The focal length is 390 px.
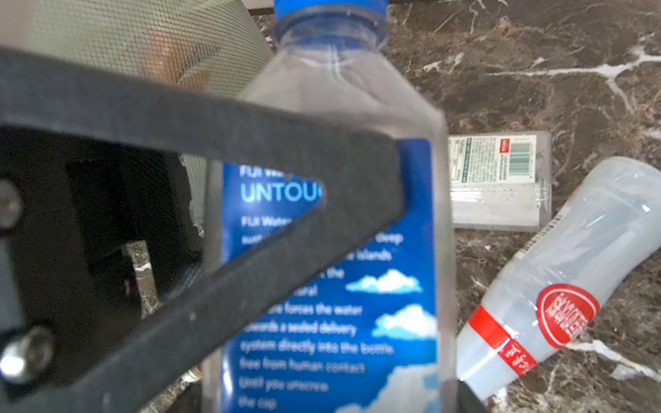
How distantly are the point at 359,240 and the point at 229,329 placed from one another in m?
0.026

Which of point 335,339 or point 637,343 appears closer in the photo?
point 335,339

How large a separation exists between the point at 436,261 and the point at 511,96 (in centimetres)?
34.3

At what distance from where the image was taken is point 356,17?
9.0cm

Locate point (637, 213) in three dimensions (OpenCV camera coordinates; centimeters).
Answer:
(18.4, 0.3, 23.8)

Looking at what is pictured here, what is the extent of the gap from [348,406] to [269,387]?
0.049 feet

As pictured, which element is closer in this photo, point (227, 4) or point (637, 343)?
point (637, 343)

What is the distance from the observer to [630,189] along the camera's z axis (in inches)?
9.54

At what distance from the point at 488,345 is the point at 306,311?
0.706ft

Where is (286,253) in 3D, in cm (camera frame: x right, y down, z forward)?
(-0.8, 0.7, 6.8)

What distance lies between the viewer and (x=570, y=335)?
247mm

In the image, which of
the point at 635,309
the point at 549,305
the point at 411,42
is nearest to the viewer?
the point at 549,305

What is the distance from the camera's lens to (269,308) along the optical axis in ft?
0.222

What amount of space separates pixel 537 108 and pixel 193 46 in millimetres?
304

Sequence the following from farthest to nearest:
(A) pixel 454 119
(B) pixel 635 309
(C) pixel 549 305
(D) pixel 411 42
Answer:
(D) pixel 411 42 → (A) pixel 454 119 → (B) pixel 635 309 → (C) pixel 549 305

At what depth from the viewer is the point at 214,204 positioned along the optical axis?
0.259ft

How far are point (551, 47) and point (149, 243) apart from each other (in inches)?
15.41

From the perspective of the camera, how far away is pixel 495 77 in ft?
1.255

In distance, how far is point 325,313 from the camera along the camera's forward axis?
0.075 metres

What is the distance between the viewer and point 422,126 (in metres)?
0.081

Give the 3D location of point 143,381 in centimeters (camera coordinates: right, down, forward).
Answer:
(-2.9, 2.5, 6.2)

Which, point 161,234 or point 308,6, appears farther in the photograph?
point 161,234

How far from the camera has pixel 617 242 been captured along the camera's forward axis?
0.236 m
